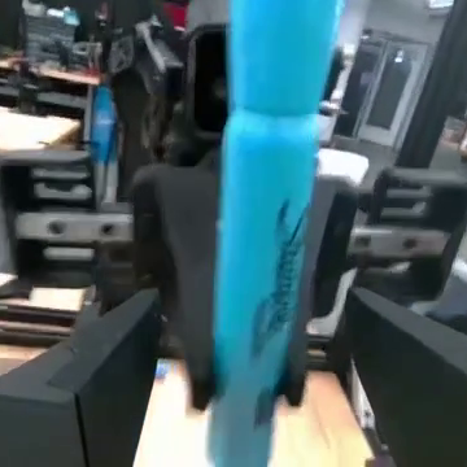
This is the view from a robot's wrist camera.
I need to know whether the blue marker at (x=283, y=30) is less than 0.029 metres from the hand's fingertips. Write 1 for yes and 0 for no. 0
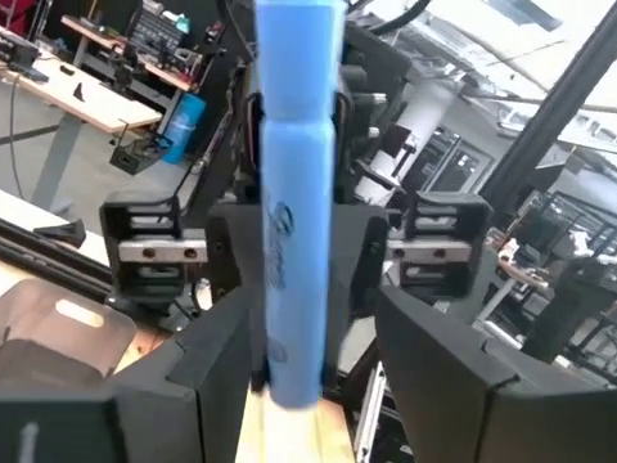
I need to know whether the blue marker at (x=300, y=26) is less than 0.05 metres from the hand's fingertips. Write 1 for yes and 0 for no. 0
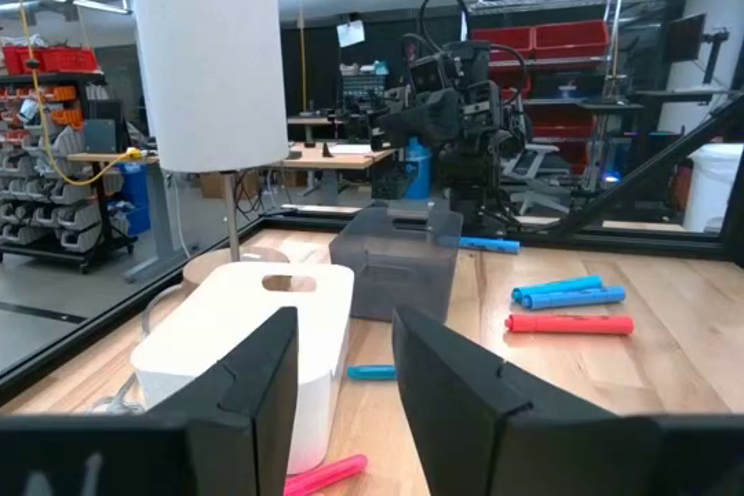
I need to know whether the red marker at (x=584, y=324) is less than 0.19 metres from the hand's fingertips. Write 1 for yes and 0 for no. 0
